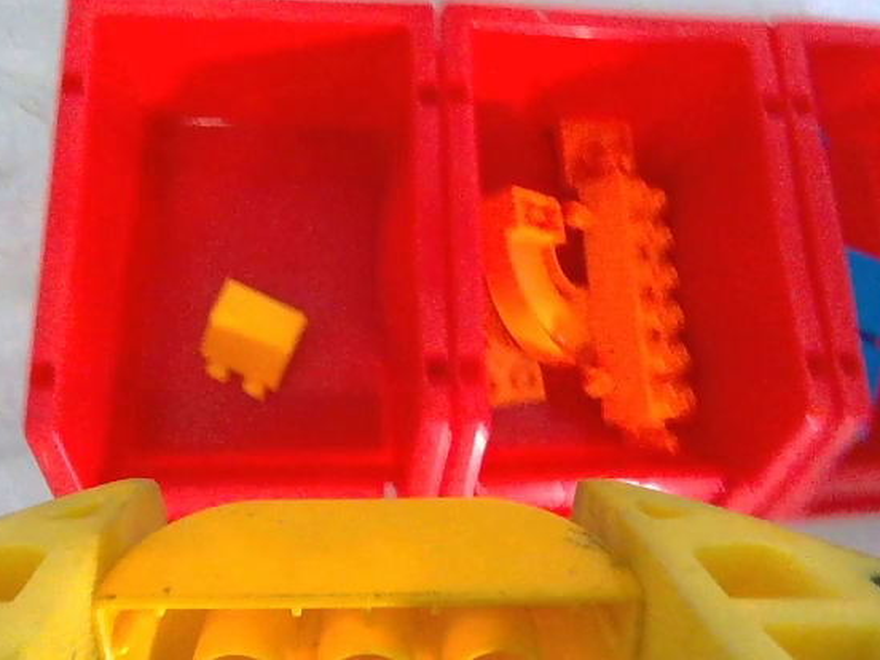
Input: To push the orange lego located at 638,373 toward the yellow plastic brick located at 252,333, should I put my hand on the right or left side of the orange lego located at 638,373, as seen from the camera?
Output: Right.
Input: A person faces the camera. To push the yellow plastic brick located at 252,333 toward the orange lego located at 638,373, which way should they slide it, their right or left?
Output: Left.
